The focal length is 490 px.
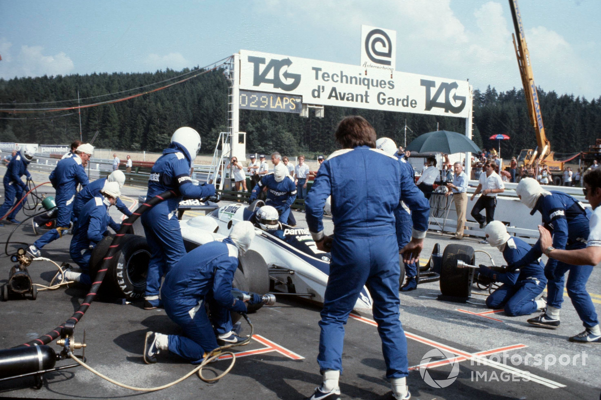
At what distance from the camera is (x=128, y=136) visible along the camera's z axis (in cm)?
4075

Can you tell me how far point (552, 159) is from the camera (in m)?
32.6

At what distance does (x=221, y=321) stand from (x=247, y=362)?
429 millimetres

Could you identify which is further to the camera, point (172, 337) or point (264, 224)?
point (264, 224)

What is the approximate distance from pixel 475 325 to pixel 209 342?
301 centimetres

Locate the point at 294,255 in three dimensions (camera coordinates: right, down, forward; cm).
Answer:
(-8, 65, 580)

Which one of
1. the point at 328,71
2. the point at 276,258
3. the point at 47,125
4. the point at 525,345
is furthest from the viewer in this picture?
the point at 328,71

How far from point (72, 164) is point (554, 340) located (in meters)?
7.77

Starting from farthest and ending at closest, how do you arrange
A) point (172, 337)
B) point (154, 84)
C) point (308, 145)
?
point (308, 145)
point (154, 84)
point (172, 337)

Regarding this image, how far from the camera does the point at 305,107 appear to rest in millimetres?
20547

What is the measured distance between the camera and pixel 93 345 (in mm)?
4254

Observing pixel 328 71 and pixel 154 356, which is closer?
pixel 154 356

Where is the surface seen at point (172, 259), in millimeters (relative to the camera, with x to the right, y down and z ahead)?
(-1367, 638, 5266)

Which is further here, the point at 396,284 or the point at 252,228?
the point at 252,228

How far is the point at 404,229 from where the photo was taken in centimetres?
629

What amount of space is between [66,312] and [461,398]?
3964mm

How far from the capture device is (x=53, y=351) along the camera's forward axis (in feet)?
11.1

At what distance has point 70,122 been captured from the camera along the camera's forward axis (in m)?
6.10

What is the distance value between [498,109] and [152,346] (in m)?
63.8

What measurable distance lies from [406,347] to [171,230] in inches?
114

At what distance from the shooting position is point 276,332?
15.8ft

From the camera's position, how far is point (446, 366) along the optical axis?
4.07 m

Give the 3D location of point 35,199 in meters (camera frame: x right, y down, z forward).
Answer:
(-9.23, -0.01, 17.23)
